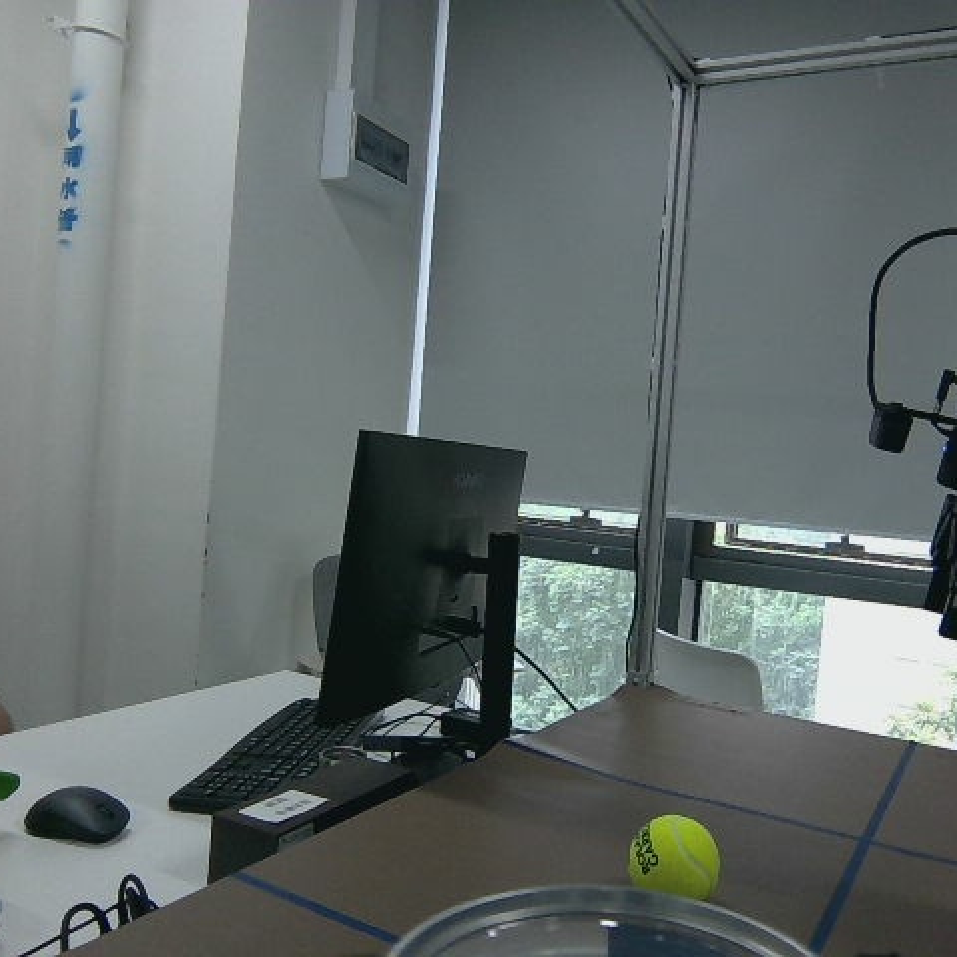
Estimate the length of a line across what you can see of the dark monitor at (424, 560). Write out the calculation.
True span ≈ 31.6 cm
Opposite edges: (415, 697), (433, 438)
Span in the image = √((433 - 415)² + (697 - 438)²) = 260 px
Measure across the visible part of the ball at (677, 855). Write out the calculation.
True span ≈ 6.6 cm
Opposite edges: (630, 846), (718, 863)
Span in the image = √((718 - 630)² + (863 - 846)²) = 90 px
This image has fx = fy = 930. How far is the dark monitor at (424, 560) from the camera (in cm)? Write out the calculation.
Depth = focal length · true span / span in the image = 930 · 31.6 / 260 = 113.0 cm
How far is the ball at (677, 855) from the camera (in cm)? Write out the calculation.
Depth = focal length · true span / span in the image = 930 · 6.6 / 90 = 68.2 cm
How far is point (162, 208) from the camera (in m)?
2.253
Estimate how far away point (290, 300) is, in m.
2.380
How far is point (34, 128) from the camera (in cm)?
228.5
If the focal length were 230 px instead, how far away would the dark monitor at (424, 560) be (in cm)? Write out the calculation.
Depth = focal length · true span / span in the image = 230 · 31.6 / 260 = 28.0 cm
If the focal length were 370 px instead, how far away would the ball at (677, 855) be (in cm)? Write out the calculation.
Depth = focal length · true span / span in the image = 370 · 6.6 / 90 = 27.1 cm
